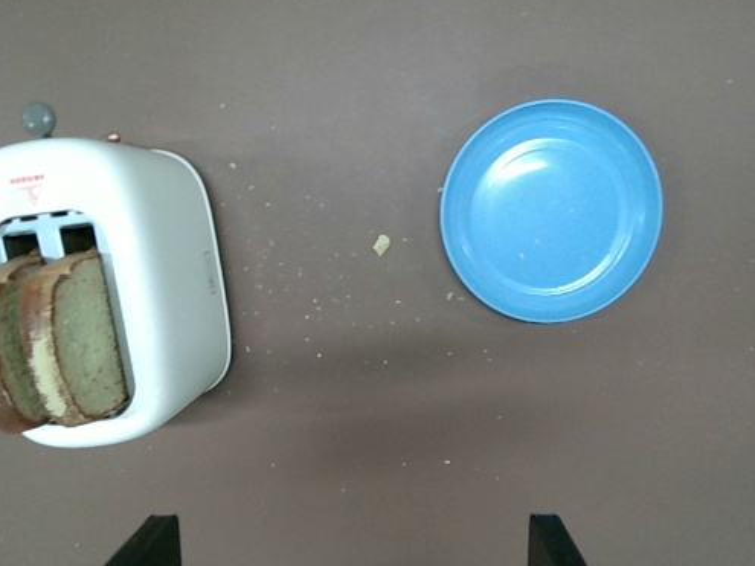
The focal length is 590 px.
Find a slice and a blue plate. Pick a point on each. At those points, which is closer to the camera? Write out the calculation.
Slice: at (64, 305), depth ≈ 36.0 cm
Blue plate: at (552, 197), depth ≈ 54.2 cm
Compare the depths: 36.0 < 54.2
Closer: slice
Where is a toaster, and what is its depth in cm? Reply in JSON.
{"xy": [58, 197], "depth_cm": 39.9}
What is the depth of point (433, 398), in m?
0.582
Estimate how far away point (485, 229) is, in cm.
54.8
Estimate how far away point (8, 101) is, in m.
0.549
